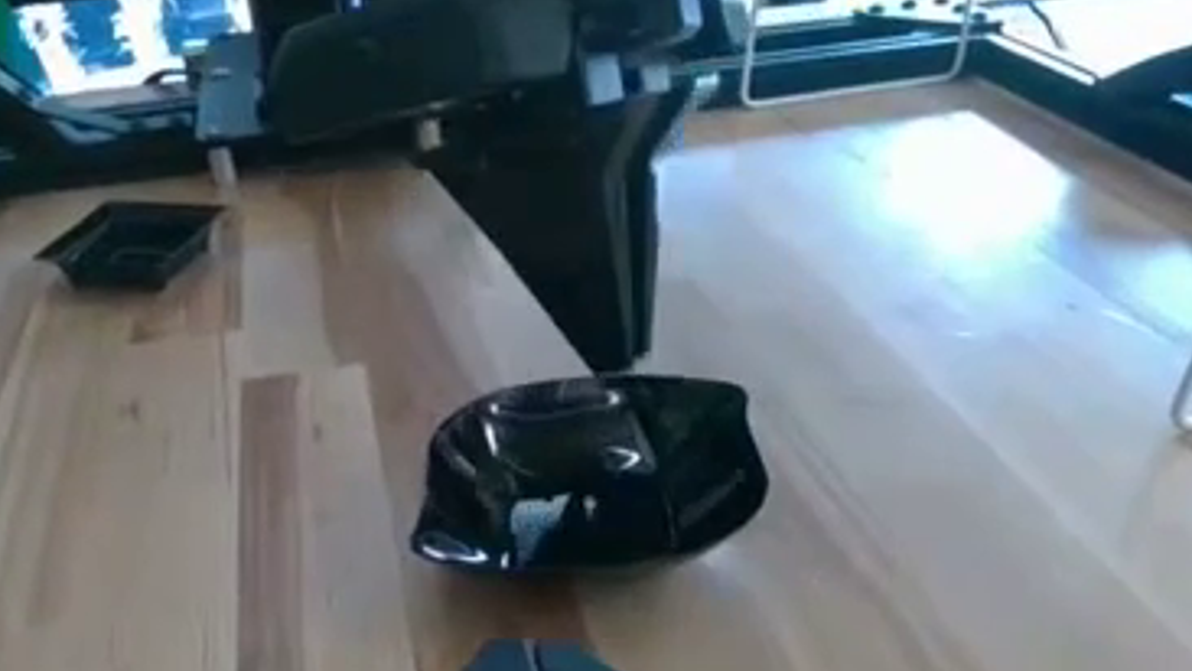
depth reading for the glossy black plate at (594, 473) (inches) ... 10.6
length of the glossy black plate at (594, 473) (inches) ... 3.4
